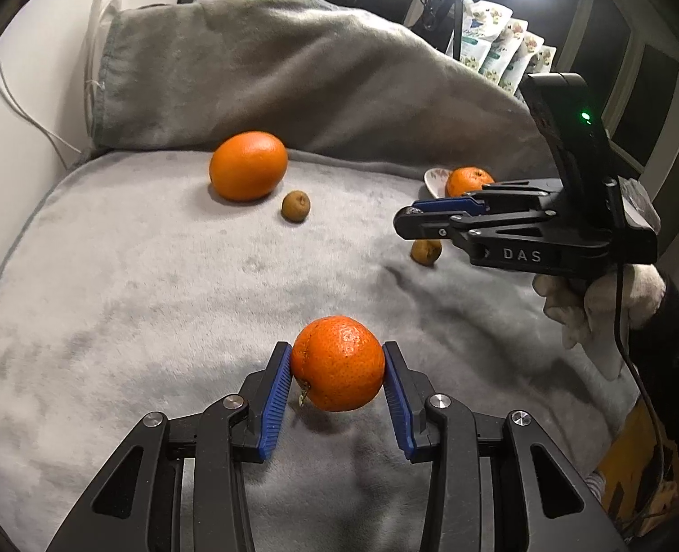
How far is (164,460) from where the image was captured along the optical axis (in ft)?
0.163

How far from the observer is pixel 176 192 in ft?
0.715

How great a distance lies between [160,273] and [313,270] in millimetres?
110

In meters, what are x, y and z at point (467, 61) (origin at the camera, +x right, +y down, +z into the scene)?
(0.263, -0.439, 0.393)

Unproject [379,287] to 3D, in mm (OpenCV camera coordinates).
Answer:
(30, 8, 207)

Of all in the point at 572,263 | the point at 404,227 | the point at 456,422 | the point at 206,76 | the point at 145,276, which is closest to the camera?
the point at 456,422

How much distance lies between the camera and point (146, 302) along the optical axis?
140mm

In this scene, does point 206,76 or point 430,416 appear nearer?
point 430,416

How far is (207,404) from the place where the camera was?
0.376 ft

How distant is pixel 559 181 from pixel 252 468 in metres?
0.268

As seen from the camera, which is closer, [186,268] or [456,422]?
[456,422]

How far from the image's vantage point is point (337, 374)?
0.094 m

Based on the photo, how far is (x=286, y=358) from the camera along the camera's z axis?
10.5 cm

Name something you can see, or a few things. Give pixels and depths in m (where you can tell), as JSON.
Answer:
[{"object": "mandarin", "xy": [338, 364], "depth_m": 0.095}, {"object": "white glove", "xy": [599, 302]}]

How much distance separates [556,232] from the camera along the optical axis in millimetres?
105

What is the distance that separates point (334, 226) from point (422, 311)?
0.348 ft

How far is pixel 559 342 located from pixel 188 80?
1.616 ft

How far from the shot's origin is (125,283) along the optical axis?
142 mm
